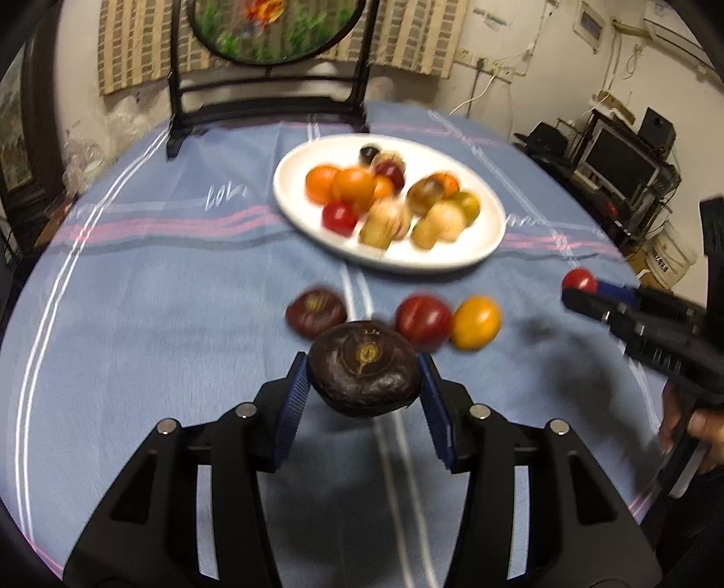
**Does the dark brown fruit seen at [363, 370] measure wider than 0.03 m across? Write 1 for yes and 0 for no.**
1

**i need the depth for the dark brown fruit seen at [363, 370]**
0.105 m

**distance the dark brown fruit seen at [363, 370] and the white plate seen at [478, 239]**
0.224 m

